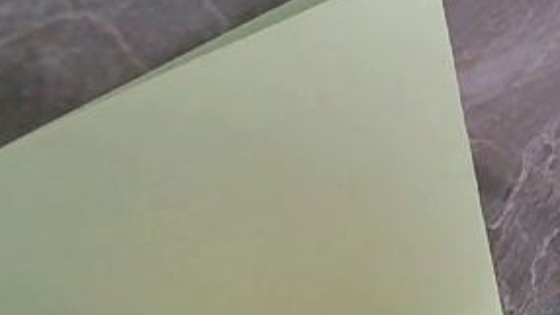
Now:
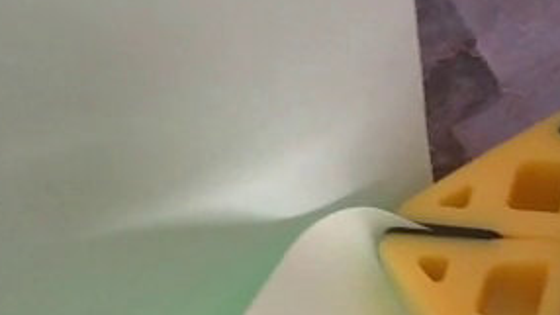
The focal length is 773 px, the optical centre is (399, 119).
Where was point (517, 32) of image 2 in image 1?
out of view
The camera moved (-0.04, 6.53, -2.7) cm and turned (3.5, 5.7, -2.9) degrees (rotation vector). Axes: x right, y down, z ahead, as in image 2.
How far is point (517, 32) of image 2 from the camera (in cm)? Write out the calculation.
Match in image 1: out of view, so can't triangulate
Depth ~ 15.6 cm
